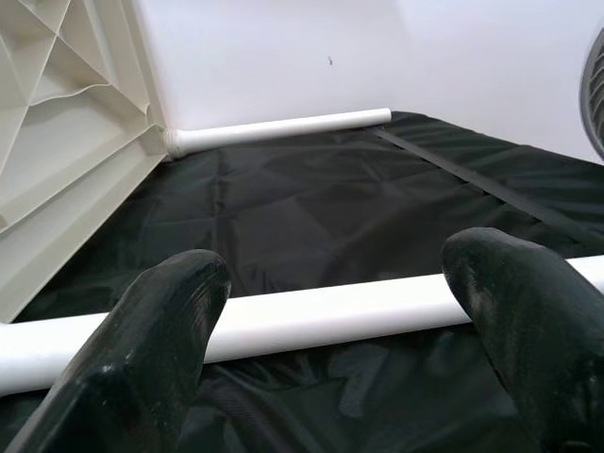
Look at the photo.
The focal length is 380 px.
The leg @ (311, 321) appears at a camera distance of 19 cm.
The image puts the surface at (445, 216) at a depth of 30 cm.
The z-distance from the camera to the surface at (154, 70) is 59 cm.
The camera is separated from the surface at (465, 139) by 49 cm.
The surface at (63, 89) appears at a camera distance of 35 cm.
